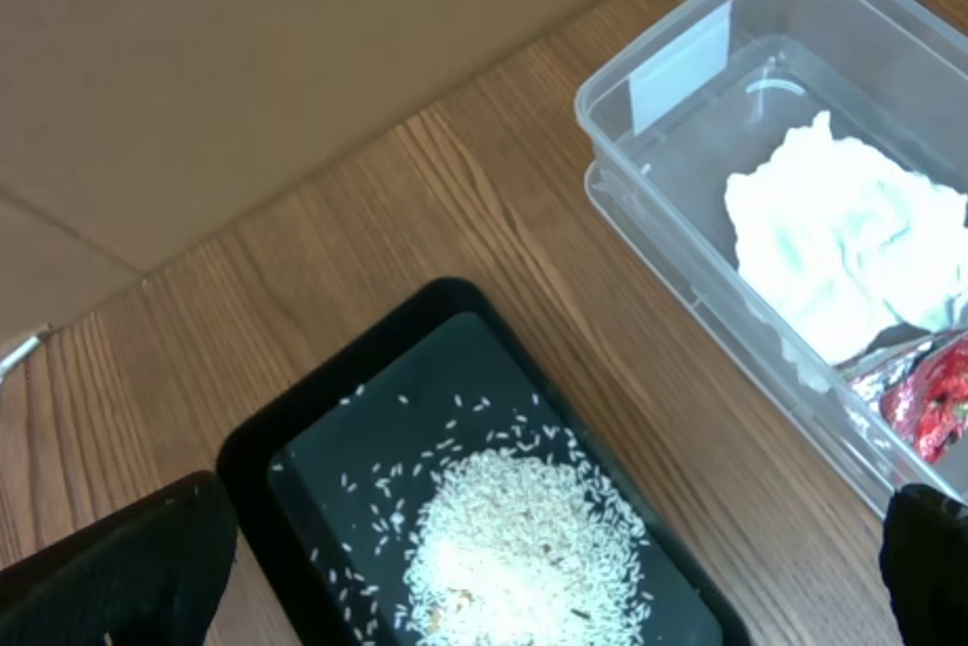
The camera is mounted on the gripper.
Distance from the fingertips to the tub located at x=895, y=269: 373 millimeters.
